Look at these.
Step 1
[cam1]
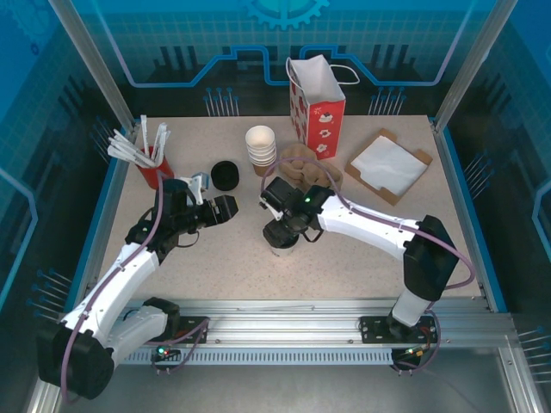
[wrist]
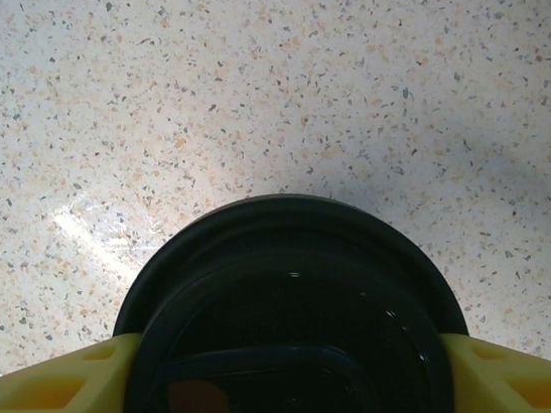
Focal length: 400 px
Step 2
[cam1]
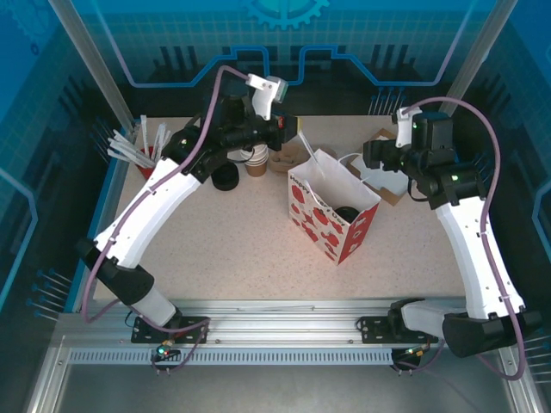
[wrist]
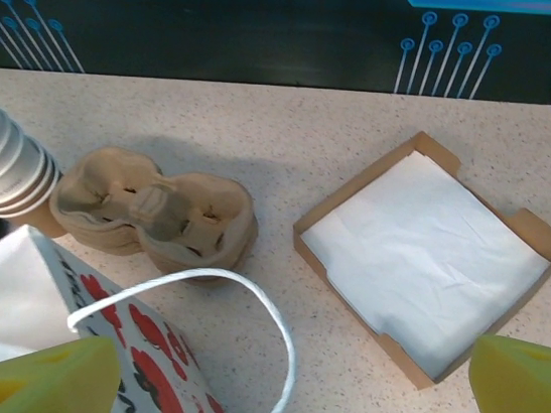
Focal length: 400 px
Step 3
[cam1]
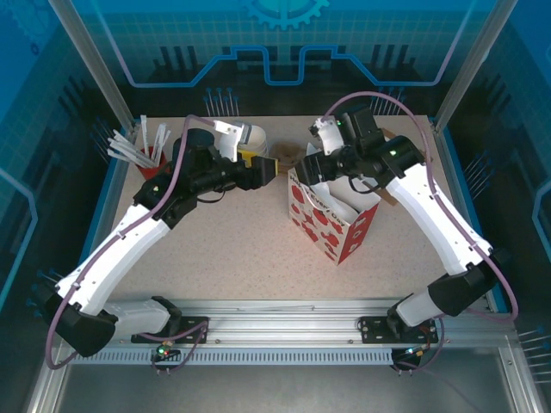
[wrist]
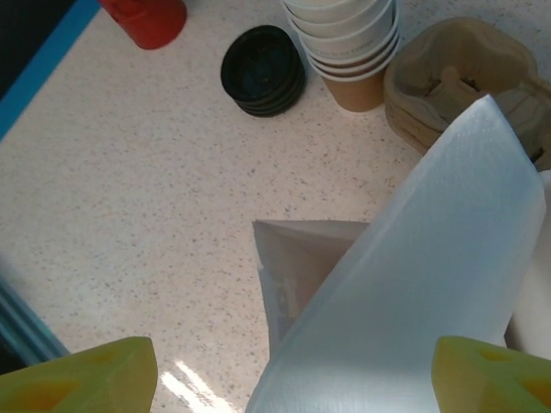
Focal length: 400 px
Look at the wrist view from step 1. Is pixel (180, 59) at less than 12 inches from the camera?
Yes
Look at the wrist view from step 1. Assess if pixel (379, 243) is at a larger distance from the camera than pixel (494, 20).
No
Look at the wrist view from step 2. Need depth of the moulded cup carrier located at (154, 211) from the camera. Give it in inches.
Approximately 15.9 inches
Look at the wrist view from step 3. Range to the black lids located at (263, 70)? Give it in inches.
Approximately 17.2 inches
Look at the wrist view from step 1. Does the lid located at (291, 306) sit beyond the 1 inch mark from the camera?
Yes
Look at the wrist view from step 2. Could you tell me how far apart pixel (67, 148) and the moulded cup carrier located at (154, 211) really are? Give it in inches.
Approximately 10.3 inches
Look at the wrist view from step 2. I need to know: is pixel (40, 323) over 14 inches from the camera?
No
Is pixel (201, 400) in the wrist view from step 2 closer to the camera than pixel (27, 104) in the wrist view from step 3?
Yes
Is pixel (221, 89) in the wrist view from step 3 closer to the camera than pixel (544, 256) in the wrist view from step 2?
No
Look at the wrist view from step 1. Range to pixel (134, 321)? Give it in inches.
Approximately 3.6 inches
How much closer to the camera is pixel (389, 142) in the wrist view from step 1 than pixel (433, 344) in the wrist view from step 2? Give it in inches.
7.6 inches
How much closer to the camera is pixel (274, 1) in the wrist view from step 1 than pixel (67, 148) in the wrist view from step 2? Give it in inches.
14.9 inches
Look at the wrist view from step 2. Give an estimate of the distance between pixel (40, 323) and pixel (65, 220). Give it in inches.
Approximately 9.8 inches
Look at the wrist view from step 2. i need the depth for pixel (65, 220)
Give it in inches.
Approximately 16.0 inches
